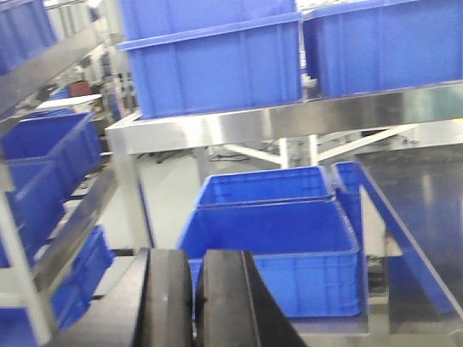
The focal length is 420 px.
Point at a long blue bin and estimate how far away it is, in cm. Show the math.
Position in the image: (237, 65)
Edge pixels: (135, 85), (298, 56)
Apparent size = sqrt((298 - 135)**2 + (85 - 56)**2) = 166 px
True size ~ 31.2 cm
Depth = focal length * true size / apparent size = 420 * 31.2 / 166 = 78.9 cm
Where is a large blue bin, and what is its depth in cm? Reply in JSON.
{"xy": [373, 46], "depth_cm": 74.8}
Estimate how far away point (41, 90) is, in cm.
108.2
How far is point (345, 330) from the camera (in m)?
0.92
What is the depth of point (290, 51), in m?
0.76
